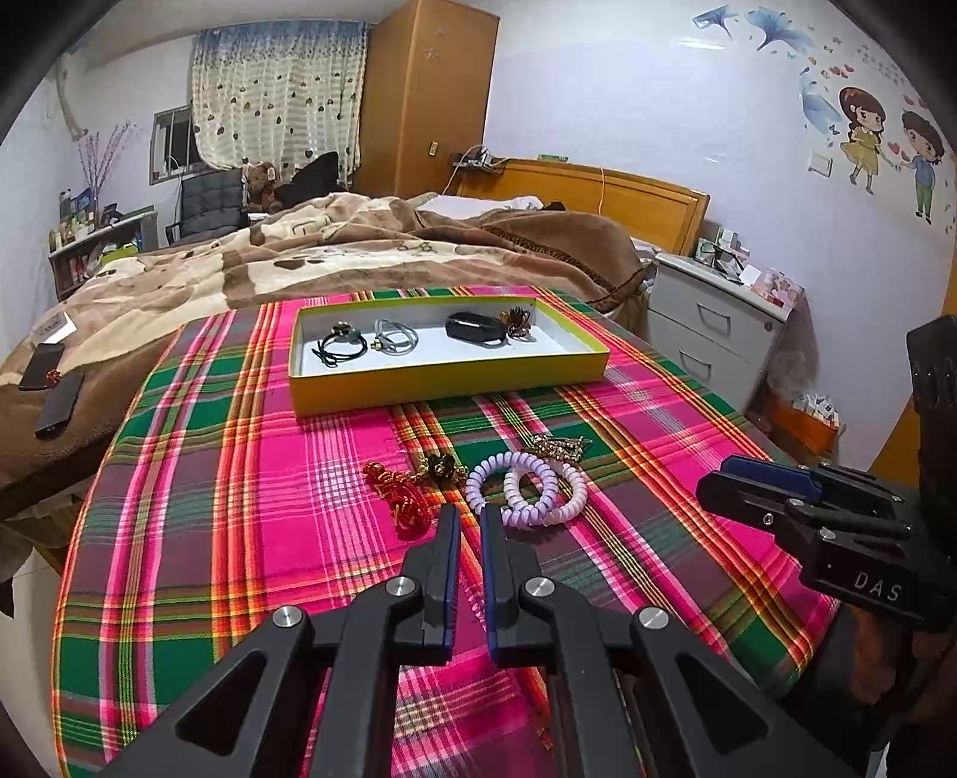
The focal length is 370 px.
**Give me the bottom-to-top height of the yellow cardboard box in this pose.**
0.034 m.

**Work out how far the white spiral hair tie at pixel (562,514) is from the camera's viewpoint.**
0.200 m.

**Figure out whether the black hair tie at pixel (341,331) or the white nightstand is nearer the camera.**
The black hair tie.

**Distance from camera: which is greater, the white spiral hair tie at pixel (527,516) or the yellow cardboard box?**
The yellow cardboard box.

